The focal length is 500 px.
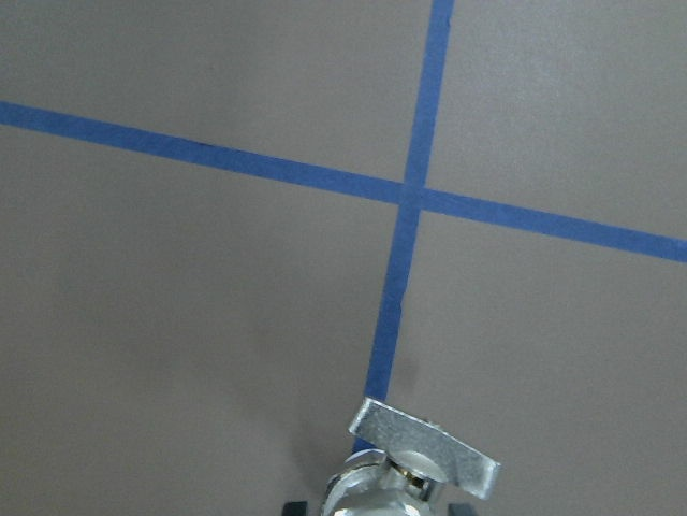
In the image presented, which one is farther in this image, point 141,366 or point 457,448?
point 141,366

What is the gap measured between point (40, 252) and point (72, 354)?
0.05 meters

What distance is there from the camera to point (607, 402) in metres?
0.22

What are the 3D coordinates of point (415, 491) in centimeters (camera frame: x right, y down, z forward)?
(2.3, 7.5, 16.1)

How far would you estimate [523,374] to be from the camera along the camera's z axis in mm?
216

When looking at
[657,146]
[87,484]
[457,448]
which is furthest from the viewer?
[657,146]

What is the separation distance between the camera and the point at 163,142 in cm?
21.9

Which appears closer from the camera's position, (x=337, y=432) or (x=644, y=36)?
(x=337, y=432)

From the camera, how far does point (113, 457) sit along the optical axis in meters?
0.21

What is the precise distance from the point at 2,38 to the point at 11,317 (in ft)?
0.41

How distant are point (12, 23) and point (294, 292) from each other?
17.5 centimetres

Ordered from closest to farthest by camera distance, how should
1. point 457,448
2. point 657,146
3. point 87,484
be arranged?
1. point 457,448
2. point 87,484
3. point 657,146

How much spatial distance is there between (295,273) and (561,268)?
0.386 ft

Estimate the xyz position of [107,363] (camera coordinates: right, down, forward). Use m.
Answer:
(-0.100, 0.044, 0.210)

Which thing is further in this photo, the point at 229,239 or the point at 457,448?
the point at 229,239

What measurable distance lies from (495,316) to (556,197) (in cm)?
6.1

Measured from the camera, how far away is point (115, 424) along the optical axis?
8.21 inches

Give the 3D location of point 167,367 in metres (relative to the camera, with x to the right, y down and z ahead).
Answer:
(-0.074, 0.045, 0.211)

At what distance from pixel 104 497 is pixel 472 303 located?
175 millimetres

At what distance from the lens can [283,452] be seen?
0.21m

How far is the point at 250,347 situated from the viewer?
213mm

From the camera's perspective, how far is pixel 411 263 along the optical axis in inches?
8.61

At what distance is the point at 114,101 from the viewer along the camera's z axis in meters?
0.22
